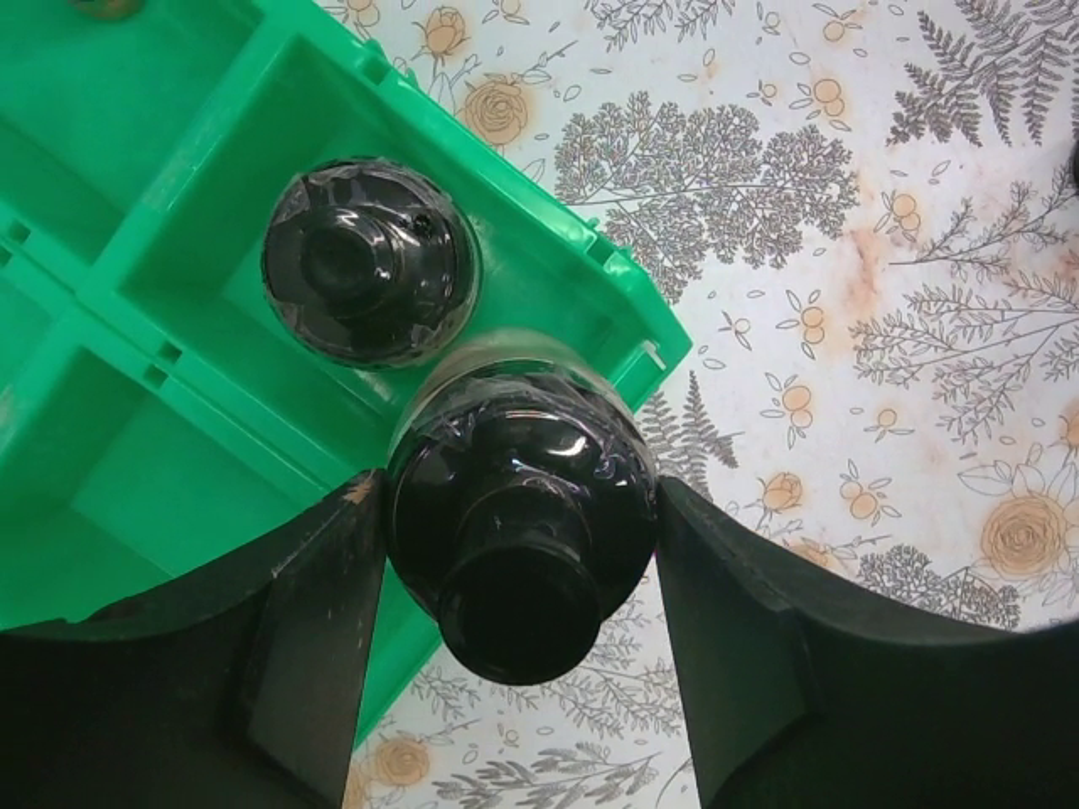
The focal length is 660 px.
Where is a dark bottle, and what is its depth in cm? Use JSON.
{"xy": [368, 251], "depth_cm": 16.2}
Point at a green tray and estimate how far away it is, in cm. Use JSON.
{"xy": [155, 321], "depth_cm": 21.2}
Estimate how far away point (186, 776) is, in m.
0.067
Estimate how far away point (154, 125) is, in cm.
28.1
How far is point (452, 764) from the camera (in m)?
0.324
